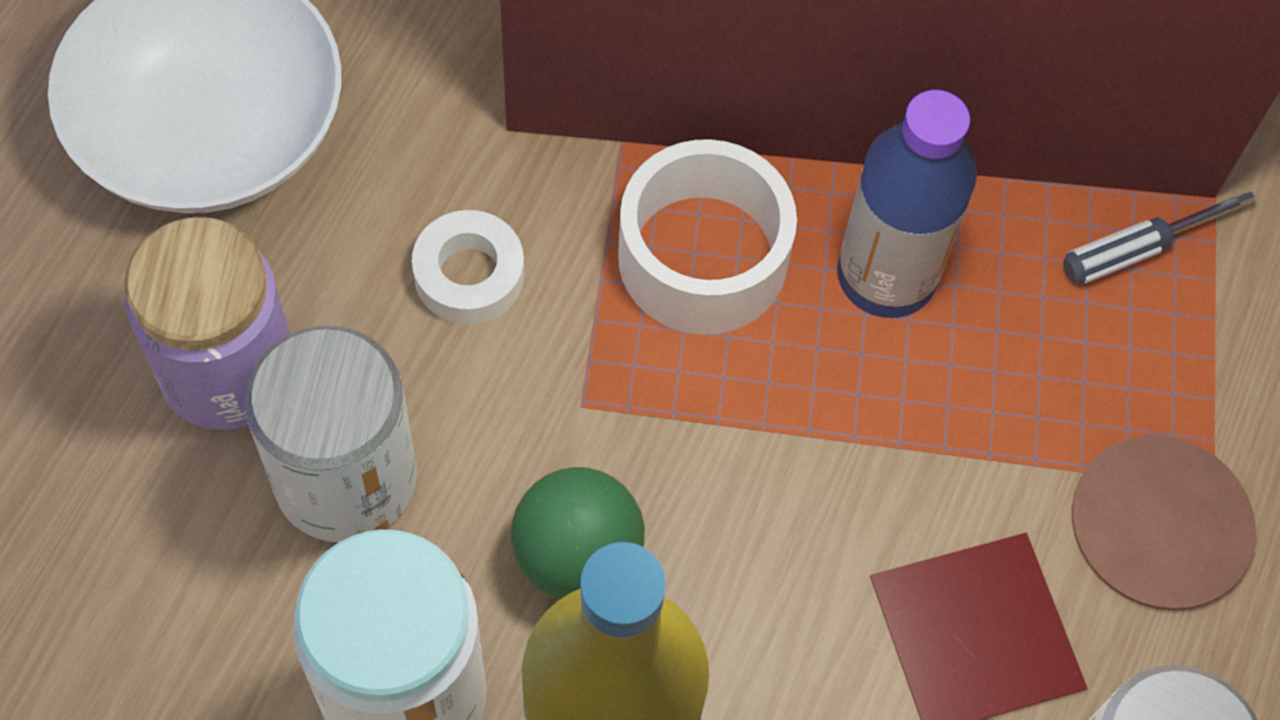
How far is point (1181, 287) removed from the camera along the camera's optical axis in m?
1.10

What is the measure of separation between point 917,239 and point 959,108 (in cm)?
7.9

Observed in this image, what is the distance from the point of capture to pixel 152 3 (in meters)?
1.12

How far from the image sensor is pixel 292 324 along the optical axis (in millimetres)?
1075

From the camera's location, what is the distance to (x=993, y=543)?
1.03m

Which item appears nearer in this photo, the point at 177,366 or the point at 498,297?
the point at 177,366

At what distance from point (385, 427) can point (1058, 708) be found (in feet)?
1.19

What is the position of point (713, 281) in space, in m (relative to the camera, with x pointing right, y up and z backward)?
(0.038, 0.041, -1.040)

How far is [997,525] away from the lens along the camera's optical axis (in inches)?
41.01

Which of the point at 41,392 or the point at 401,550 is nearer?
the point at 401,550

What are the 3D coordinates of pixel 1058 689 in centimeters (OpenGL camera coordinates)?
(20.9, -16.5, -100.3)

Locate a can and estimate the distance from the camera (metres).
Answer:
(332, 432), 0.932 metres

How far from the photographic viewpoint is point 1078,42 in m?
1.00

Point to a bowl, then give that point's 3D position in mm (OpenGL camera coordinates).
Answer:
(194, 97), at (-250, 148, -1127)

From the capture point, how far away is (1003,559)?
1.03 m

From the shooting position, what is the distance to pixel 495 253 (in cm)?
108.3

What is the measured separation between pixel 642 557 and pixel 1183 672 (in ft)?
1.03

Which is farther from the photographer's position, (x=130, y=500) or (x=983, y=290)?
(x=983, y=290)

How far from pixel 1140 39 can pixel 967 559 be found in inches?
10.86
